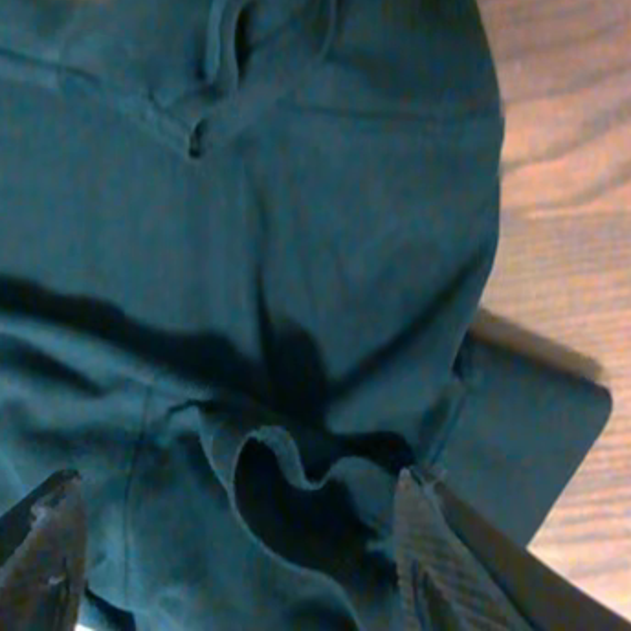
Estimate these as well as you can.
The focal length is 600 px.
How far forward until the jaws are level with the black garment at pixel (x=72, y=235) in m? Digits only.
Answer:
0.183
lateral offset of the black garment at pixel (x=72, y=235) from the gripper fingers in m? Digits only. Count right as positive.
Answer:
-0.075
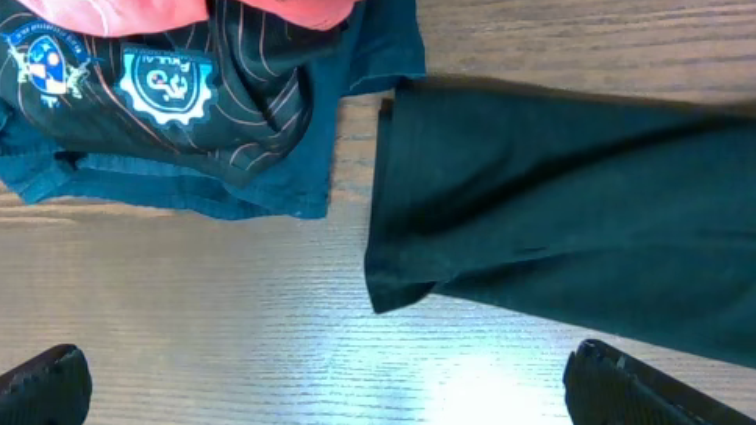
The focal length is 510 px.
How far forward until the jaws are level with the black garment at pixel (x=617, y=219) in m? Digits only.
Answer:
0.188
lateral offset of the black garment at pixel (x=617, y=219) from the gripper fingers in m? Digits only. Count right as positive.
Answer:
0.170
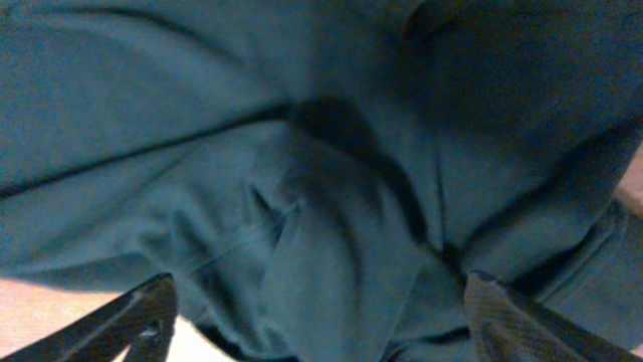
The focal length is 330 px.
How far forward until the jaws are level with the black garment at pixel (x=279, y=152) in m? Digits only.
Answer:
0.121
lateral offset of the black garment at pixel (x=279, y=152) from the gripper fingers in m? Digits only. Count right as positive.
Answer:
-0.025
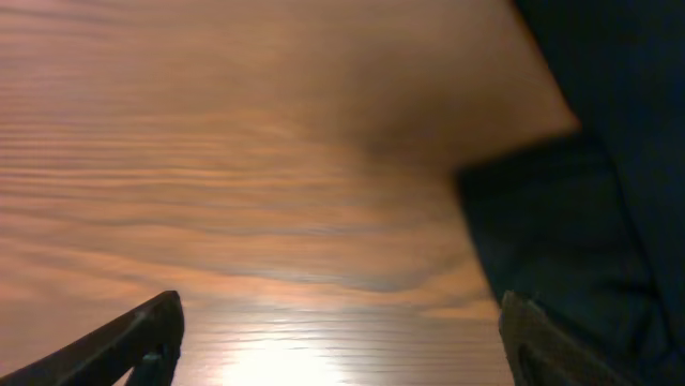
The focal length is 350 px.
How far forward until the jaws are level with the black garment at pixel (x=574, y=205) in m? Digits only.
Answer:
0.108
lateral offset of the black garment at pixel (x=574, y=205) from the gripper fingers in m? Digits only. Count right as positive.
Answer:
0.136
